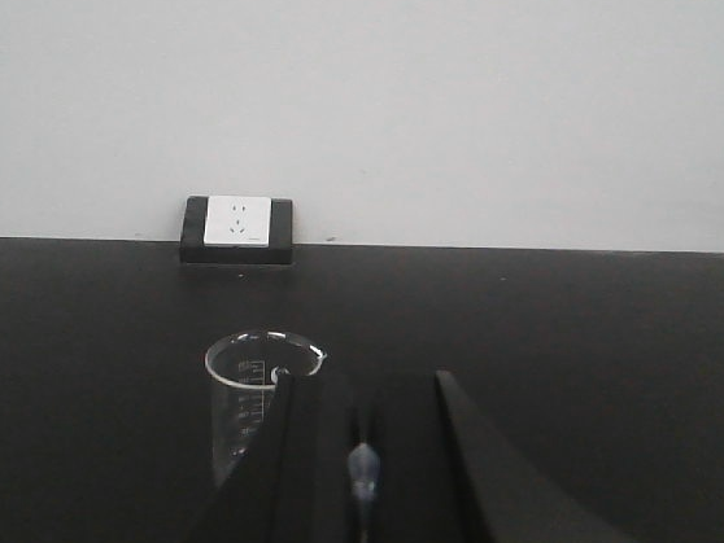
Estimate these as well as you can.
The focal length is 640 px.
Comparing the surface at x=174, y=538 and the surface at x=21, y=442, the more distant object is the surface at x=21, y=442.
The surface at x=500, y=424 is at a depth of 0.53 m.
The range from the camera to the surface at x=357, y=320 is 0.71 m.
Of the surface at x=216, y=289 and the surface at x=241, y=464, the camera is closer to the surface at x=241, y=464.
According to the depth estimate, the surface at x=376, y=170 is 0.92 m from the camera.
